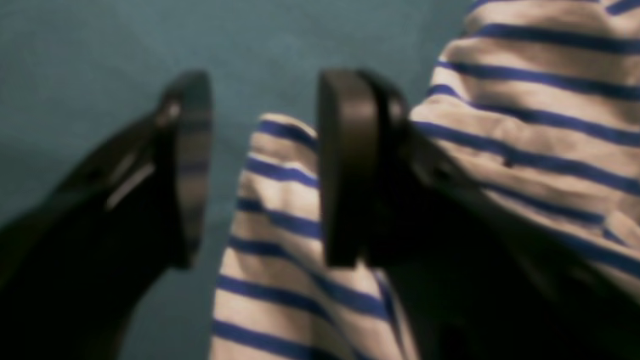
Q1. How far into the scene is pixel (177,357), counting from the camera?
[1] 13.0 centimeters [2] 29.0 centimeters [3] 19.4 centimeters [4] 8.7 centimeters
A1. 3

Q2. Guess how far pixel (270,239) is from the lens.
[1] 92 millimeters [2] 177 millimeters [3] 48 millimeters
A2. 2

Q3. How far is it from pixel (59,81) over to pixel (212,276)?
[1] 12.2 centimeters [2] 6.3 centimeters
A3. 1

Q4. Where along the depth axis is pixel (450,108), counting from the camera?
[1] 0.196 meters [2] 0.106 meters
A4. 1

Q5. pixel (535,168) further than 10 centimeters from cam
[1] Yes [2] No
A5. 1

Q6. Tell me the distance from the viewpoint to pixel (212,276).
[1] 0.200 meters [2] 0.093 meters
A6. 1

